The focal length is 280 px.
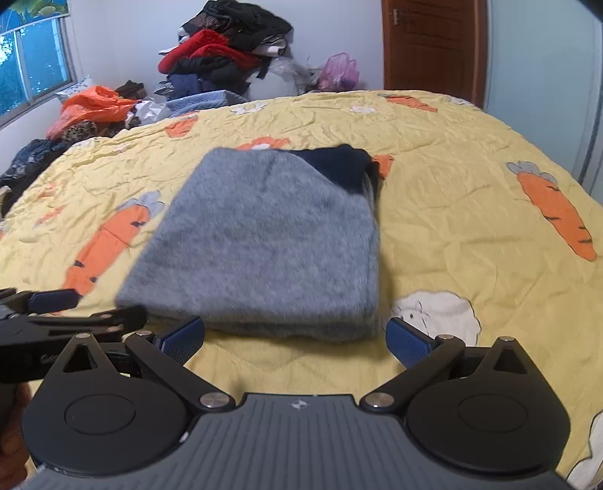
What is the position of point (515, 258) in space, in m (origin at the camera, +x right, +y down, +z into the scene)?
(0.207, 0.006, 0.207)

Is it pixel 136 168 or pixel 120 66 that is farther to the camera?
pixel 120 66

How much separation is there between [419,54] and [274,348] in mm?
2548

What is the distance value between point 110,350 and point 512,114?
142.6 cm

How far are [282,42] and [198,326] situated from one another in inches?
93.91

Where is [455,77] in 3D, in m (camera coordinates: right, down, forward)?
(1.396, -1.535, 1.825)

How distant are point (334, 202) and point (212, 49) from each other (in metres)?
1.815

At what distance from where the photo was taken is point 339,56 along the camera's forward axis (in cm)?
171.3

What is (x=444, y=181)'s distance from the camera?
1.023ft

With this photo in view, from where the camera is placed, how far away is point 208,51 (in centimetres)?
139.3

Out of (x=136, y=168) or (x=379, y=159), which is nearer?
(x=379, y=159)

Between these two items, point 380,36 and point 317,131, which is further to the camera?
point 380,36

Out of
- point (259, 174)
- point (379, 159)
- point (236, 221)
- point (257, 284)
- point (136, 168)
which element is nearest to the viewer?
point (257, 284)

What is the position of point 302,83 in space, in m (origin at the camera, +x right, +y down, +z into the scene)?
(0.040, -1.248, 1.814)

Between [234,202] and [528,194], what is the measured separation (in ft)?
1.221

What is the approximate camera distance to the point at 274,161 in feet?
0.943

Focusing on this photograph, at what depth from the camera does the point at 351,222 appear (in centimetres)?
19.9

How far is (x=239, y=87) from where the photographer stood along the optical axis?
5.385 ft

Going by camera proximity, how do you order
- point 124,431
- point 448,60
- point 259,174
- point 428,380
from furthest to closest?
point 448,60
point 259,174
point 428,380
point 124,431

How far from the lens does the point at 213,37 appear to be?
138.0cm

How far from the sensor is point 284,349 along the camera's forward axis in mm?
181

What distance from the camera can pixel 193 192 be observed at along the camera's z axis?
0.247 meters

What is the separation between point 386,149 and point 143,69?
2897 mm
